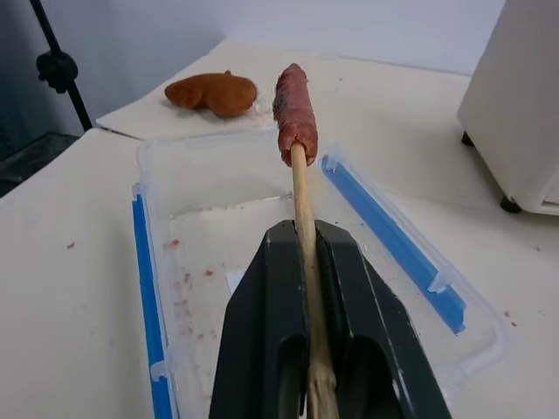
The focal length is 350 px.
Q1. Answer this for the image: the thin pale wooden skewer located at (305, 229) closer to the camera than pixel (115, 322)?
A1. yes

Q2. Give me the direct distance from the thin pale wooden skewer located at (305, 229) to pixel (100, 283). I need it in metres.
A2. about 0.190m

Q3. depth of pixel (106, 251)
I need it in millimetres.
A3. about 244mm

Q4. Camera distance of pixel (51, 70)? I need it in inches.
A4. about 25.4in

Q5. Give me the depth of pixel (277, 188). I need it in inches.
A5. about 11.6in

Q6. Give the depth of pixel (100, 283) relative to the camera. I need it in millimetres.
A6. about 223mm

